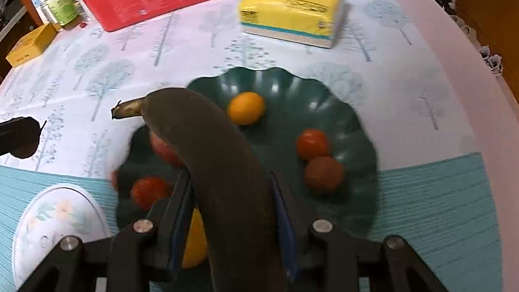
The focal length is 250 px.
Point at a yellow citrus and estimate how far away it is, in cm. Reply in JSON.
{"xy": [245, 108], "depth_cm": 24.2}
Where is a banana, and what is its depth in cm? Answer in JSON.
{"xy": [229, 179], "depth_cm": 10.1}
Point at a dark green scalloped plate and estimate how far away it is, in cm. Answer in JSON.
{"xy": [298, 104], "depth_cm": 25.0}
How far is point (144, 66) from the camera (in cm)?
37.0
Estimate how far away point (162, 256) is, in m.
0.07
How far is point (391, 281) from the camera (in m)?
0.05
